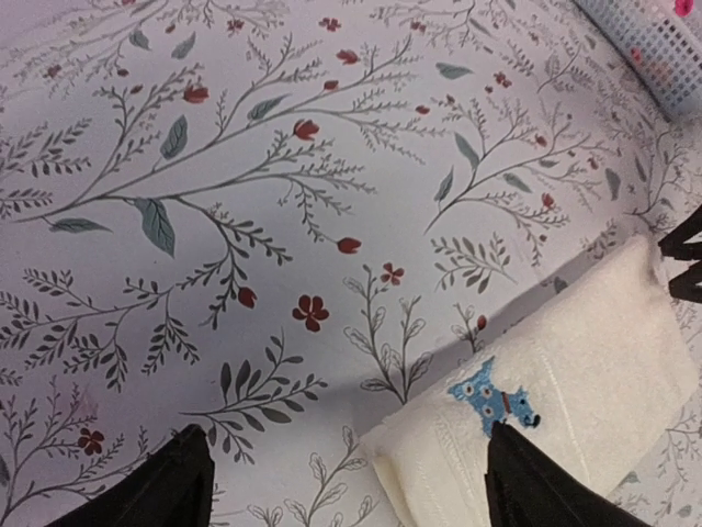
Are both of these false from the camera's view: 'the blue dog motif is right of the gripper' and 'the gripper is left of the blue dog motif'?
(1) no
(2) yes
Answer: 1
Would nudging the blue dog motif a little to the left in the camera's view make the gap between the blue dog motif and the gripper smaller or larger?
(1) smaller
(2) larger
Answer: 1
